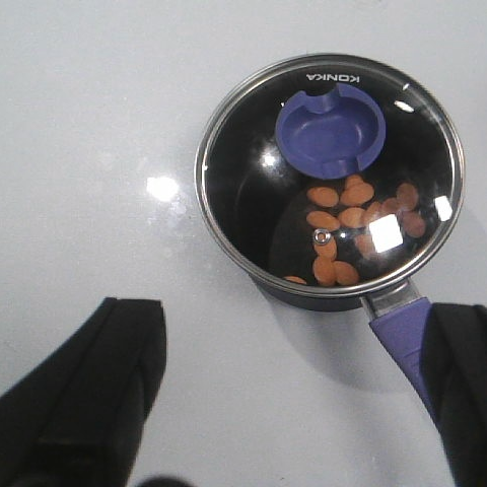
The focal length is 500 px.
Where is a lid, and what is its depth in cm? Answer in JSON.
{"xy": [329, 164], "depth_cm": 26.9}
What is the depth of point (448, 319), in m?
0.103
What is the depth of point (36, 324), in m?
0.388
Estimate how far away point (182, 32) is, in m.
0.473
